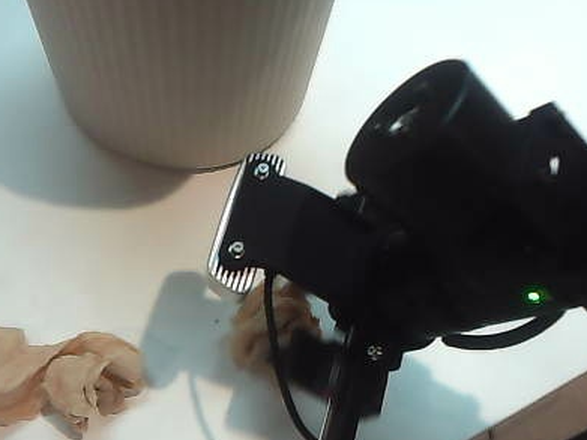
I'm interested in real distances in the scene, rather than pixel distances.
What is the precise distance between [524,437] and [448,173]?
41.14 inches

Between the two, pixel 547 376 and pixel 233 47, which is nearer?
pixel 233 47

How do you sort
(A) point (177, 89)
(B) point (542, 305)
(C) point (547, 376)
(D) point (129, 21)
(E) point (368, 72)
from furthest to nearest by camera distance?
(E) point (368, 72), (C) point (547, 376), (A) point (177, 89), (D) point (129, 21), (B) point (542, 305)

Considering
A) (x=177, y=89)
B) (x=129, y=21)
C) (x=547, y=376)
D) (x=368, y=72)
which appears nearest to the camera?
(x=129, y=21)

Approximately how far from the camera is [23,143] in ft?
1.65

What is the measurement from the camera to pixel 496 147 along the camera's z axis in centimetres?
23.5

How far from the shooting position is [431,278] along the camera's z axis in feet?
0.96

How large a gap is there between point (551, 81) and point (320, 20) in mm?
270

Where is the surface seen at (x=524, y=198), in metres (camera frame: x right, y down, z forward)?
(0.081, -0.007, 0.239)

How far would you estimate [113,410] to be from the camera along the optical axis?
40.5cm

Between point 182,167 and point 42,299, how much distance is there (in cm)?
13.5

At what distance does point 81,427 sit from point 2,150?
0.21 meters

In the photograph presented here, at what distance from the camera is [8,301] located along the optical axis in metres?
0.44

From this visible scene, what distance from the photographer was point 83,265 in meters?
0.46

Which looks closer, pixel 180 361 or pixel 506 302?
pixel 506 302

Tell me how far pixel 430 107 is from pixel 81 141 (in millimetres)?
333

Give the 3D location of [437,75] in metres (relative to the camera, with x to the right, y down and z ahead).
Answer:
(0.054, -0.053, 0.256)

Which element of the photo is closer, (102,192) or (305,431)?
(305,431)

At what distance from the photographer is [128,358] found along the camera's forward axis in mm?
403

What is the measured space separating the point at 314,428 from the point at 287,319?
0.07 m

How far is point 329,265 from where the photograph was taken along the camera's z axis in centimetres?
32.5

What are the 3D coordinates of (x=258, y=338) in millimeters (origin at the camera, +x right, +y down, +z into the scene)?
(-21, 73, 414)

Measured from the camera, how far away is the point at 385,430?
42.2cm
